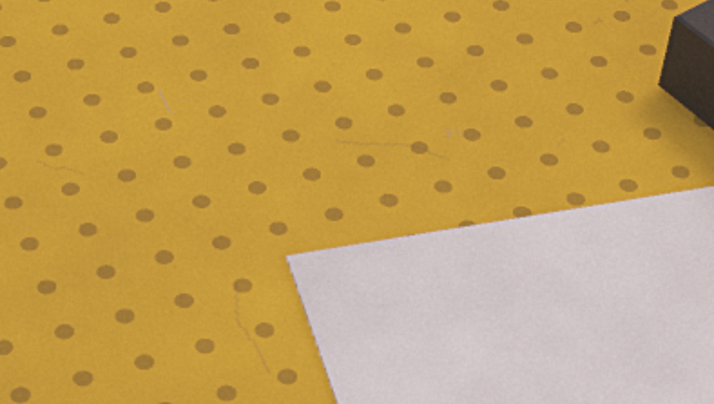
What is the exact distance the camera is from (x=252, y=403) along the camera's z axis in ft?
1.58

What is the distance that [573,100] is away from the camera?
56.4cm

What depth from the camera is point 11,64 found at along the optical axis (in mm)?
561

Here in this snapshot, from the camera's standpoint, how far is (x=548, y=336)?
0.50 metres

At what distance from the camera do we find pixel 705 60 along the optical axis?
1.793 ft

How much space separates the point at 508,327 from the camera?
0.50 meters

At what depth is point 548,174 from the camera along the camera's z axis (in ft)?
1.78
